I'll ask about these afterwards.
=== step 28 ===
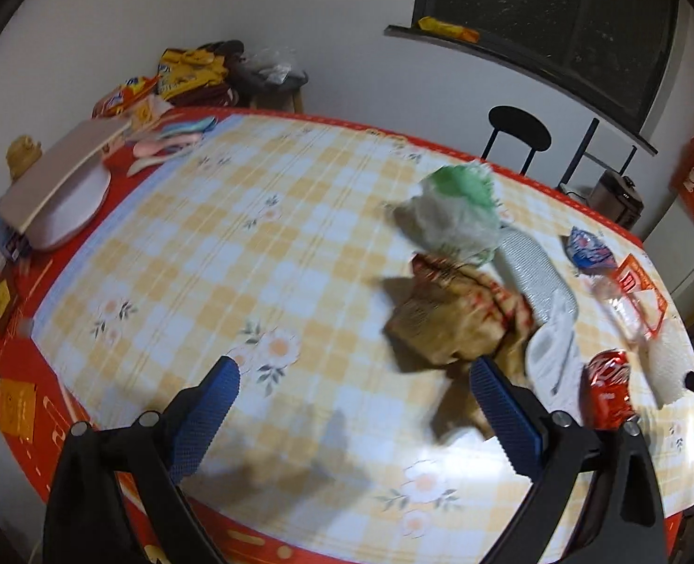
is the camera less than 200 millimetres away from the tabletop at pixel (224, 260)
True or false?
False.
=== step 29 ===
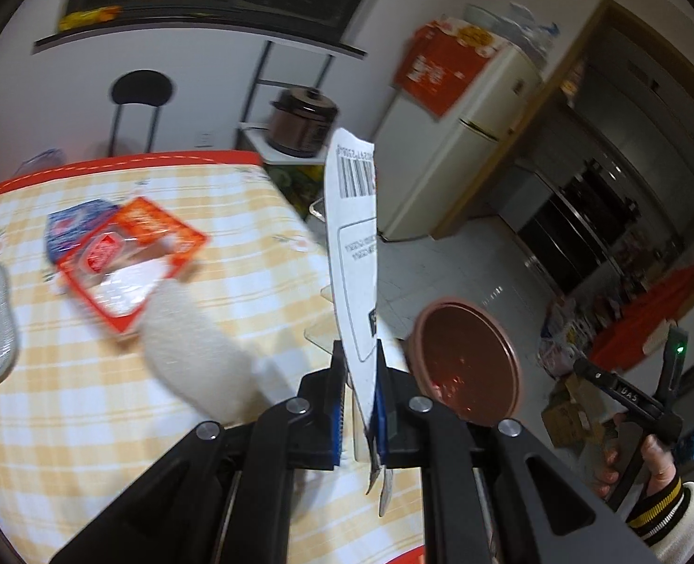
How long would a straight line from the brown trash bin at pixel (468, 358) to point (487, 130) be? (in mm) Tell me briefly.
They're about 1290 millimetres apart.
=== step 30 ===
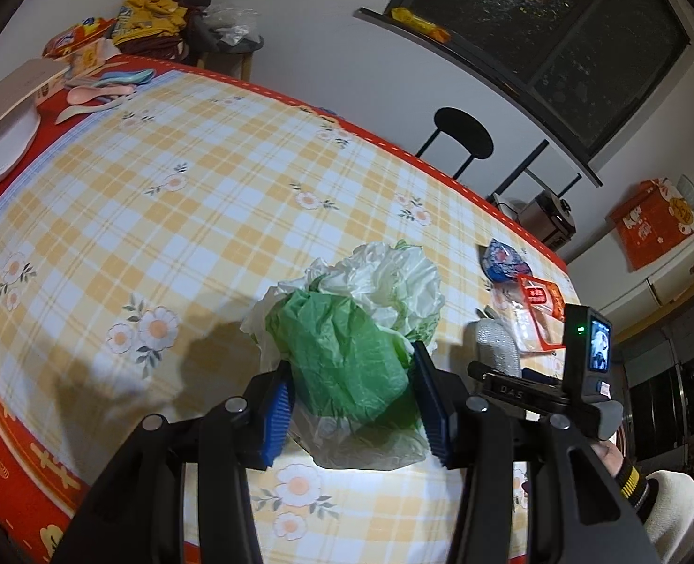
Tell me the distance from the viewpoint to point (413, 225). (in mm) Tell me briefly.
About 405 millimetres from the camera.
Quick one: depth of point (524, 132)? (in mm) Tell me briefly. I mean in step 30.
About 1071 millimetres.
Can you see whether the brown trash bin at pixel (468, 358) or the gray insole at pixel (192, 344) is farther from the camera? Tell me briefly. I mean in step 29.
The brown trash bin, by depth.
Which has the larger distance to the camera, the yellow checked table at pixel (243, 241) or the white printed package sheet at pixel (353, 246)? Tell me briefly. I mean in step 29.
The yellow checked table lies farther out.
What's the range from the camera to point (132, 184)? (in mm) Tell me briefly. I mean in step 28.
Depth: 385 millimetres.
